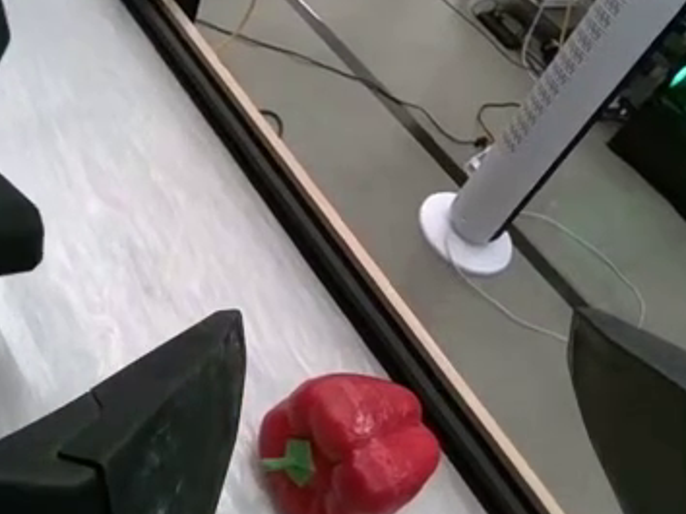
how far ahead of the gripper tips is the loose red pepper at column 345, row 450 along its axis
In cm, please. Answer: 12.9
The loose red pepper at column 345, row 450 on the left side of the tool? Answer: Yes
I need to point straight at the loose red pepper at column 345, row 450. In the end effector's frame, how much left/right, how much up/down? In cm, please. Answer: 1.3 to the left, 13.0 down
